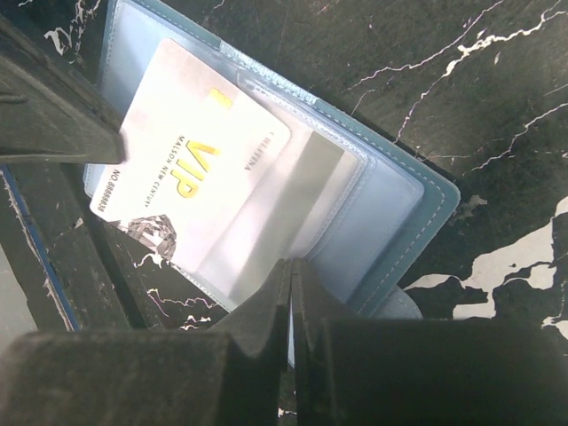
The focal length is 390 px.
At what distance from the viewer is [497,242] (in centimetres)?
11.6

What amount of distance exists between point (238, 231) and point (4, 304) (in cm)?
30.2

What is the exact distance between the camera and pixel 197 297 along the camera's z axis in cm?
20.0

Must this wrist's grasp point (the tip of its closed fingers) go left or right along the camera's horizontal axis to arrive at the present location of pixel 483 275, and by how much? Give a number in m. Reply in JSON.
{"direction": "right", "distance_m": 0.061}

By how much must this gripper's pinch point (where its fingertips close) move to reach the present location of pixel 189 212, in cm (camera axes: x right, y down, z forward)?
(-4.2, -2.1, 1.1)

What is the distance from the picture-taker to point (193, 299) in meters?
0.202

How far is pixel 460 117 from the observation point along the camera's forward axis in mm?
116

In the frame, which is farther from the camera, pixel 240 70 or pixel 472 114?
pixel 240 70

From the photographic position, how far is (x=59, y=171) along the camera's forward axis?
0.842 ft

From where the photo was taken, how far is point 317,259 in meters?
0.142

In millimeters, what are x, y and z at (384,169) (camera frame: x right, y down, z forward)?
(32, -14, 123)

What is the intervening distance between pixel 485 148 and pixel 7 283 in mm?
374

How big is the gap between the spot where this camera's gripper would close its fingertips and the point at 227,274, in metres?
0.034

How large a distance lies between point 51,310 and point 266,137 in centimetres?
24.9

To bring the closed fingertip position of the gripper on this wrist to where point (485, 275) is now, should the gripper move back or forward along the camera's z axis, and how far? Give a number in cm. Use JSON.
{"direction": "back", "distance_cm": 2.9}

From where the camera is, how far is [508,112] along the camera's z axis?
4.26 inches

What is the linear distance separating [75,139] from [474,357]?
151 mm

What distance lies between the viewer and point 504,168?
0.366 ft

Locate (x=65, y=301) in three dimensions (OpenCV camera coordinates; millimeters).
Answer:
(-159, 64, 283)

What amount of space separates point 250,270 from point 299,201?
4.0cm

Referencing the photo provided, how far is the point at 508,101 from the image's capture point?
108 millimetres

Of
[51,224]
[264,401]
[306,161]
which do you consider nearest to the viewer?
[264,401]

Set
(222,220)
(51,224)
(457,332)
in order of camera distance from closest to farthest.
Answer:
(457,332) < (222,220) < (51,224)

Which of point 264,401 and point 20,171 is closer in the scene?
point 264,401

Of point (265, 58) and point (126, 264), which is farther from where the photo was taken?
point (126, 264)

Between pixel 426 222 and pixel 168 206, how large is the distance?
10.1cm

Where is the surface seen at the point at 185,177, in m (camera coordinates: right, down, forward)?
(-0.039, -0.014, 0.153)
